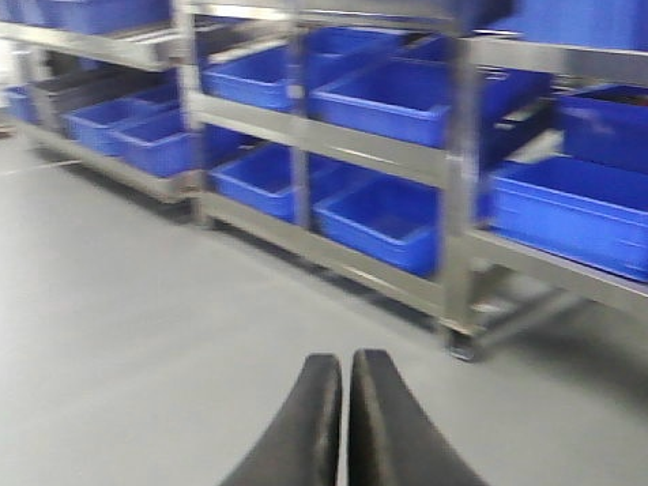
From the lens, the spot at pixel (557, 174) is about 1.8 m away.
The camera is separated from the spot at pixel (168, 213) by 3.0 m.
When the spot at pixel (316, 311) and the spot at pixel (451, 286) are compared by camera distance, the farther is the spot at pixel (316, 311).
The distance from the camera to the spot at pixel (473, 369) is 1.8 m.
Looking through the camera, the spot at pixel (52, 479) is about 1.5 m away.
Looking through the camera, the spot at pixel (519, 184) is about 1.6 m away.
